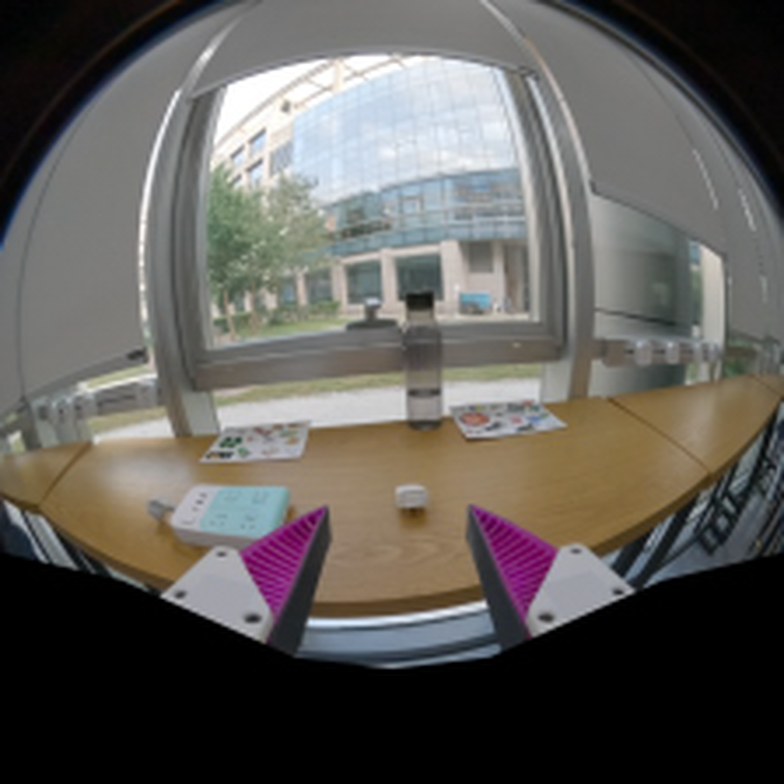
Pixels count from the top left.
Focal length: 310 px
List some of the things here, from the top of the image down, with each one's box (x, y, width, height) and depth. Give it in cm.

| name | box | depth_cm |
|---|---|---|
| clear water bottle | [402, 290, 39, 140] | 51.9 |
| sticker sheet | [452, 399, 115, 39] | 57.6 |
| sticker sheet | [200, 420, 108, 42] | 56.3 |
| power strip | [172, 483, 118, 67] | 30.6 |

